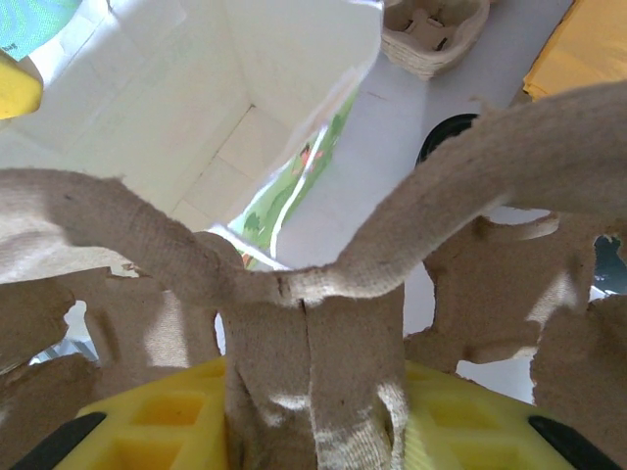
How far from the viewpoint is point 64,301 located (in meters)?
0.10

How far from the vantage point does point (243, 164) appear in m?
0.44

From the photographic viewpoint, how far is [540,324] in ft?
0.33

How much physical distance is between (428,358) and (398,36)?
14.62 inches

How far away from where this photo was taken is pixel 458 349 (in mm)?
99

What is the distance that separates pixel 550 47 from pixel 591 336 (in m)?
0.39

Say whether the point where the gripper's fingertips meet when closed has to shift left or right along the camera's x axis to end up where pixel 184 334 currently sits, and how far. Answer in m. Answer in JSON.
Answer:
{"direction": "left", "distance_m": 0.034}

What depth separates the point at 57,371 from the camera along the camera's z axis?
106 millimetres

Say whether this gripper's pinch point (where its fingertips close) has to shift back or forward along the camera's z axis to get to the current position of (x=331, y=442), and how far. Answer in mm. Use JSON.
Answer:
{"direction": "back", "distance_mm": 31}

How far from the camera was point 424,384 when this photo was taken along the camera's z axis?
7.5 centimetres

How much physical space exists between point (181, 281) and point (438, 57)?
0.39 meters

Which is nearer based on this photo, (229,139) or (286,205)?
(286,205)

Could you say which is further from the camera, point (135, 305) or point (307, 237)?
point (307, 237)

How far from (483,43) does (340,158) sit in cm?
21.9

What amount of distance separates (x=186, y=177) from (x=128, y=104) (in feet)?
0.39

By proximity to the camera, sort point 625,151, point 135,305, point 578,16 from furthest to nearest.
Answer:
1. point 578,16
2. point 135,305
3. point 625,151

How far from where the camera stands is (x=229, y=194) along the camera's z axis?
0.44 m

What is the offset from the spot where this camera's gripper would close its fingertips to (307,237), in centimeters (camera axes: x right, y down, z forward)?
(-0.6, -3.1, 33.2)

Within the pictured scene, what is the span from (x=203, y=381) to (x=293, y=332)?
0.080 ft

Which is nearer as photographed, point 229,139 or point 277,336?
point 277,336

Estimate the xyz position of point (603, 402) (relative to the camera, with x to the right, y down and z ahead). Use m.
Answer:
(0.073, 0.042, 0.095)

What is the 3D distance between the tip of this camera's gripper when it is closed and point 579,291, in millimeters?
68

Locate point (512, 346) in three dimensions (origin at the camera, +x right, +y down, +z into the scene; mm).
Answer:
(53, 29, 101)

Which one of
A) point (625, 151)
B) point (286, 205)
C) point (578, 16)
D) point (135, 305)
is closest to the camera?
point (625, 151)

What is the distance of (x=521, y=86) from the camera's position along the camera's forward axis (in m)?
0.39

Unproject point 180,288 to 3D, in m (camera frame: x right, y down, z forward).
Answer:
(-0.021, 0.008, 0.061)

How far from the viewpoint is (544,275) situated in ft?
0.31
